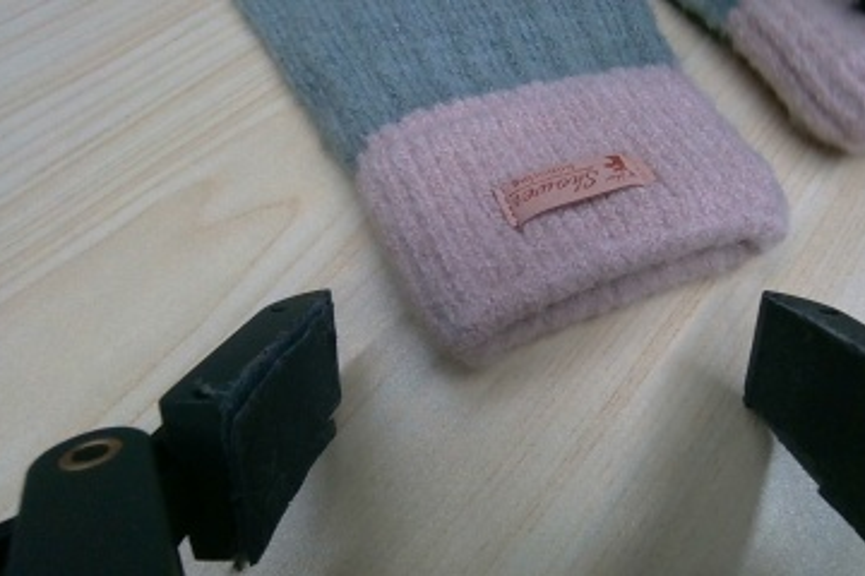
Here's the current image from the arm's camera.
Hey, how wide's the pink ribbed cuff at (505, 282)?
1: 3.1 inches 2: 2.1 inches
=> 1
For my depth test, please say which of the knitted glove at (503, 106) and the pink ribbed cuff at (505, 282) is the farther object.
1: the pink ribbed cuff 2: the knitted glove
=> 2
